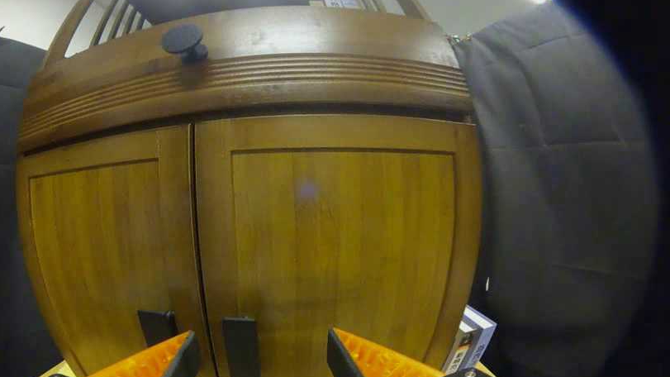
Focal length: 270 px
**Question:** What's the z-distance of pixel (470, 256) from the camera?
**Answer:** Close to 239 millimeters.

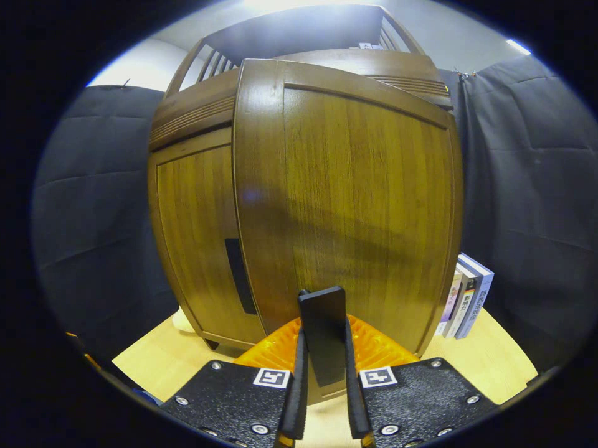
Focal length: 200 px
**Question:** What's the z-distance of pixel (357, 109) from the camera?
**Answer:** Close to 138 millimeters.

